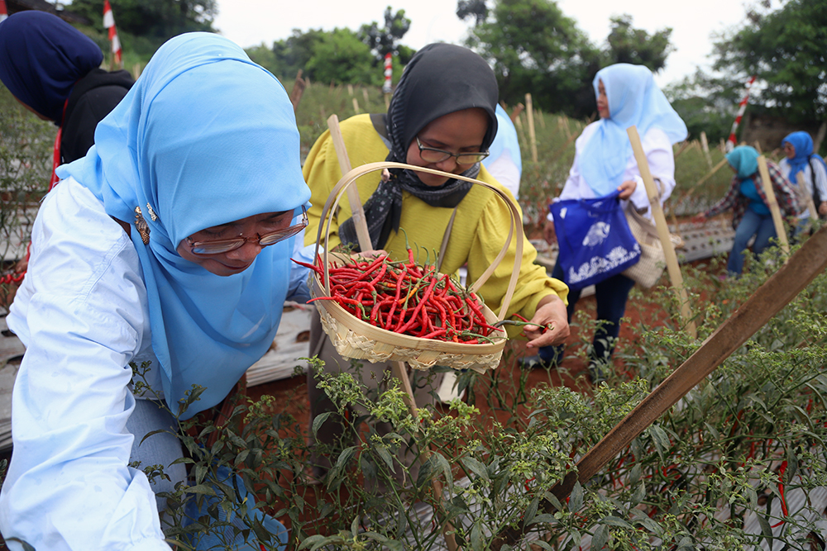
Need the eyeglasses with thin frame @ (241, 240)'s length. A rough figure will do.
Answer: 152 mm or so.
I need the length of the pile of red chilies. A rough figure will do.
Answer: Around 328 mm, longest side.
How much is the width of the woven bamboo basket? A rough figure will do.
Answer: Around 277 mm, I'd say.
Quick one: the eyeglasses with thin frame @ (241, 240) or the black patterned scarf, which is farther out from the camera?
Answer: The farther one is the black patterned scarf.
